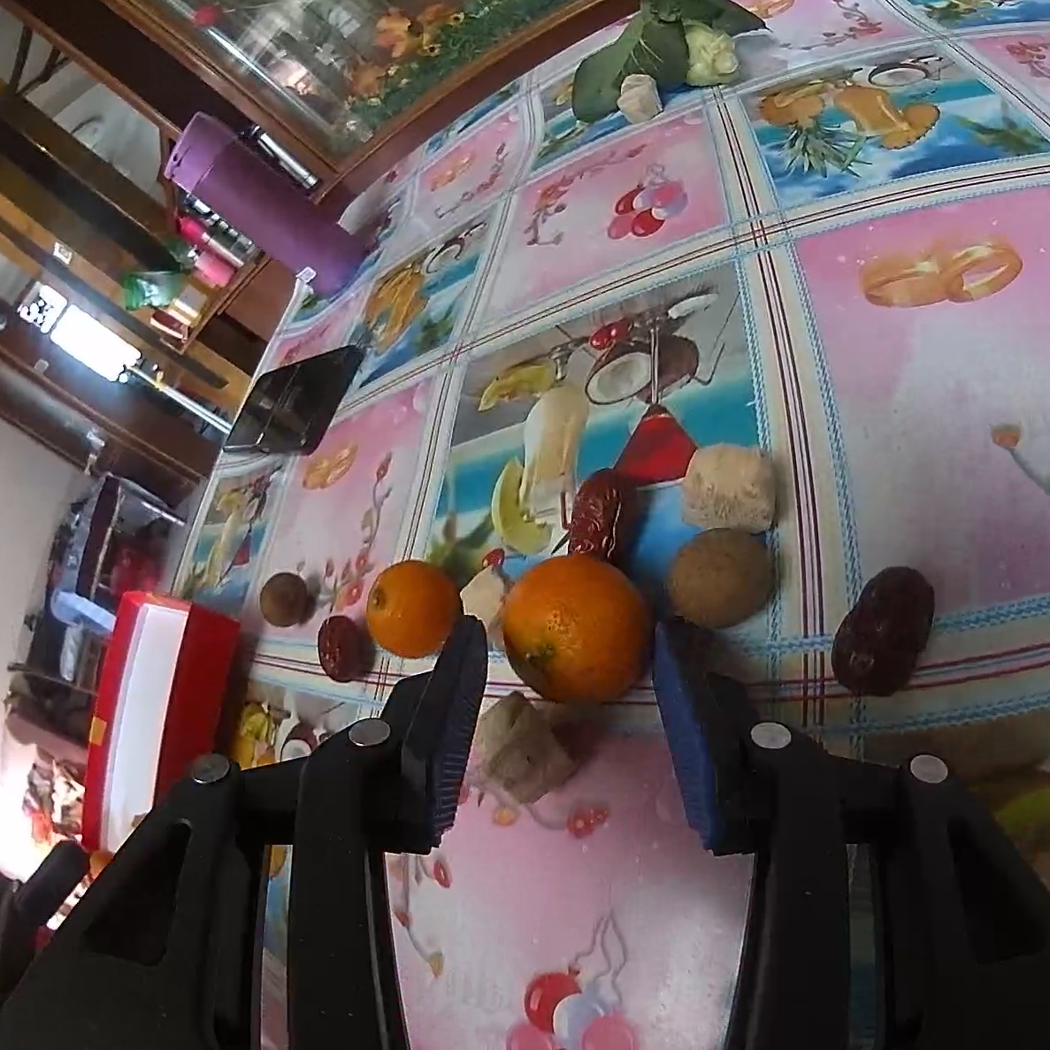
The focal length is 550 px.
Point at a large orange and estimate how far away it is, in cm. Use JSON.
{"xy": [576, 639], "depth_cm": 11.3}
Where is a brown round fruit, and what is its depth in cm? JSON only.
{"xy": [722, 578], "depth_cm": 11.3}
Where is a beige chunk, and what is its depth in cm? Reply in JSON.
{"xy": [523, 746], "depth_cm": 11.5}
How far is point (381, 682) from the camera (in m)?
0.180
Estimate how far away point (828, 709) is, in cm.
9.8
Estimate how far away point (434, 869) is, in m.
0.131
